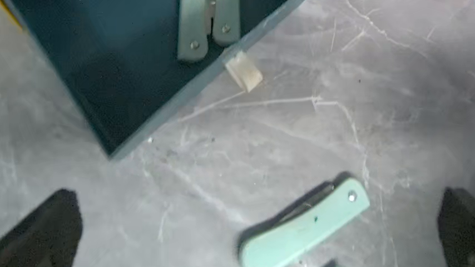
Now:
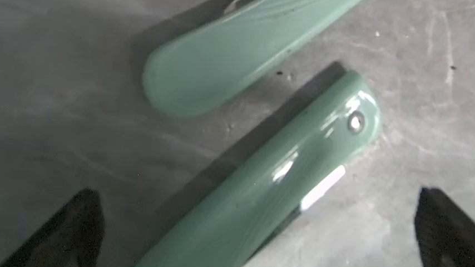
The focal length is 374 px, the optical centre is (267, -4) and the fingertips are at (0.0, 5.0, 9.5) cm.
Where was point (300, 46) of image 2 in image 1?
[311, 248]
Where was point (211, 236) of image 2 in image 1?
out of view
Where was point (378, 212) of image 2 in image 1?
out of view
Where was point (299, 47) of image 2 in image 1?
[310, 248]
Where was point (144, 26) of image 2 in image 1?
[241, 227]
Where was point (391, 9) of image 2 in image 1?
[360, 233]
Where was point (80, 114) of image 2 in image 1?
out of view
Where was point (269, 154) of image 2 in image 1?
out of view
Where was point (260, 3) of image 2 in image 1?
[293, 222]
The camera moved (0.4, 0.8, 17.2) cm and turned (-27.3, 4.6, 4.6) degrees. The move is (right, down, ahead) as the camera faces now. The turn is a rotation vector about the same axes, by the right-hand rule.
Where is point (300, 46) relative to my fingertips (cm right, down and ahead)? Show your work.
Match in image 1: (311, 248)
Lens distortion: small, but non-square pixels can throw off triangulation
Depth by eye ≈ 11.8 cm
Right of the camera = (x − centre x) × depth / focal length = (300 − 267) × 11.8 / 374 = 1.0 cm
Down from the camera = (y − centre y) × depth / focal length = (46 − (-4)) × 11.8 / 374 = 1.6 cm
From the fingertips = (right, down, depth) − fingertips = (1.0, 1.6, 11.8) − (0.0, 5.0, 9.5) = (1.0, -3.4, 2.3) cm
If I closed now, would that point be between the fingertips? no
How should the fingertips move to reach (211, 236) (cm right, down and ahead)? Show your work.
Match in image 1: out of view, so can't triangulate
Depth by eye ≈ 10.7 cm
Right of the camera ≈ -1.6 cm
Down from the camera ≈ 6.4 cm
From the fingertips = (right, down, depth) − fingertips = (-1.6, 6.4, 10.7) − (0.0, 5.0, 9.5) = (-1.6, 1.4, 1.2) cm
If I closed now, would that point be between the fingertips? maybe
